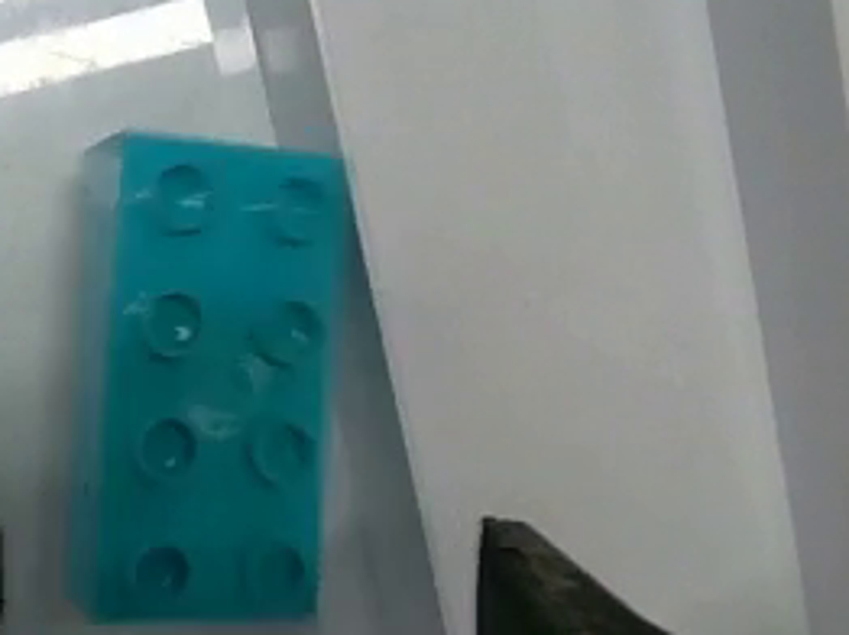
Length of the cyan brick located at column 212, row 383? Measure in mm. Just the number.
65
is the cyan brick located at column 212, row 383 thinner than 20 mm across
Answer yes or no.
No
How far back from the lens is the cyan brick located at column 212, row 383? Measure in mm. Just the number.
176
